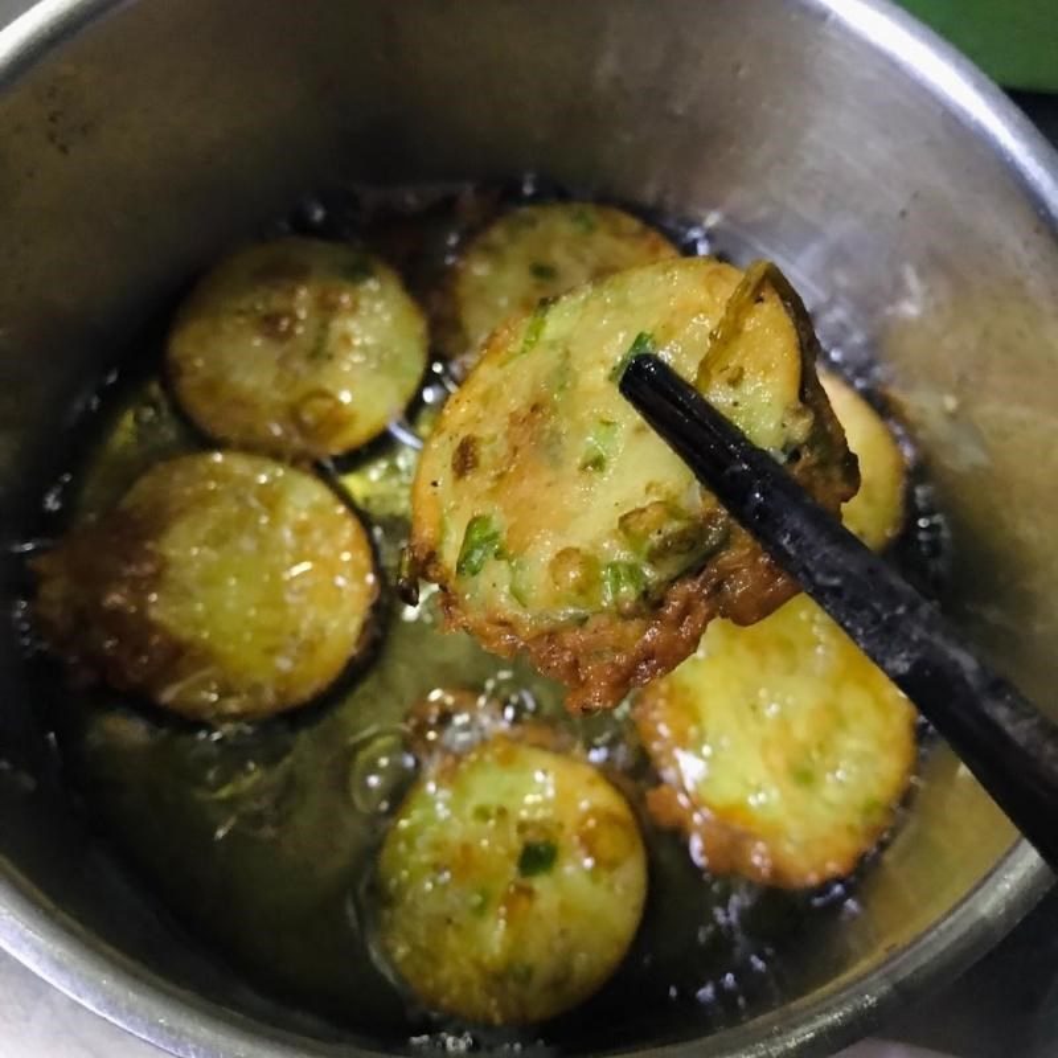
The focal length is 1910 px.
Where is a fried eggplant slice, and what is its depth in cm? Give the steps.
Pixel: (609, 484)
Opposite edges: (482, 643), (771, 286)
Span in the image = √((771 − 482)² + (643 − 286)²) = 459 px
Actual span ≈ 6.3 cm
Distance from the camera = focal length × actual span ÷ span in the image = 1910 × 6.3 ÷ 459 = 26.2 cm
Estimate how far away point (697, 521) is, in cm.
25.0
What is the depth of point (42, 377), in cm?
34.1
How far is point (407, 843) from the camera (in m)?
0.320
